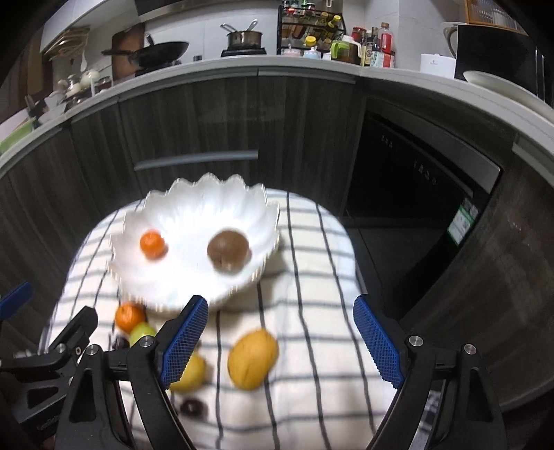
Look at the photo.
Q: How much distance separates the camera from point column 328, row 111? A rough figure will do. Say it as you would aloud.
A: seventy centimetres
Q: Work out how far the built-in oven at pixel column 422, row 180 is from the camera's viewpoint. A rough figure will do. Say it as you would aloud.
A: forty-one centimetres
Q: Relative to the camera, is point column 416, row 332 nearer than point column 328, row 87? (yes/no)
A: yes
Q: Is point column 353, row 214 in excess of 69 centimetres from the lens? (yes/no)
A: yes
Q: Please determine how far apart point column 279, row 386 and the built-in oven at pixel column 422, row 180 are. A rough figure will do. Say it as you would aloud.
A: fifty centimetres
Q: Could you tell me how far apart point column 353, row 214 and point column 328, row 87 really are? A rough figure will do. Say it as you would aloud.
A: fifty-four centimetres
